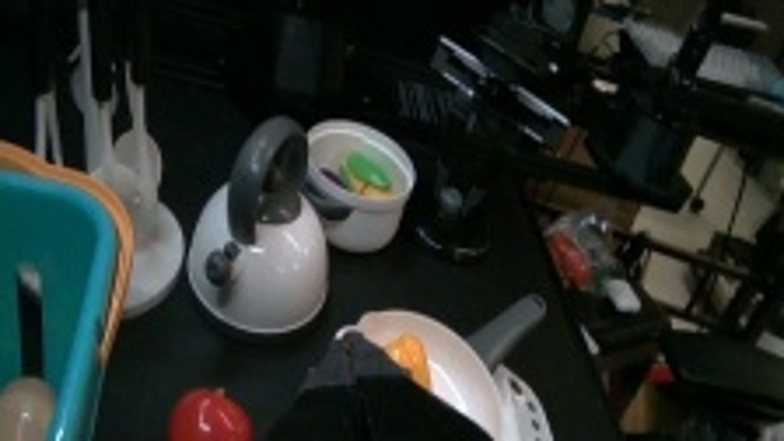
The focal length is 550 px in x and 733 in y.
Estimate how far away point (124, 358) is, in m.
0.398
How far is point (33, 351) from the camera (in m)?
0.337
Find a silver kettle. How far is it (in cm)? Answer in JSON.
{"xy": [257, 264], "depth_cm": 41.5}
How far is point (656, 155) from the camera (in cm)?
74.7
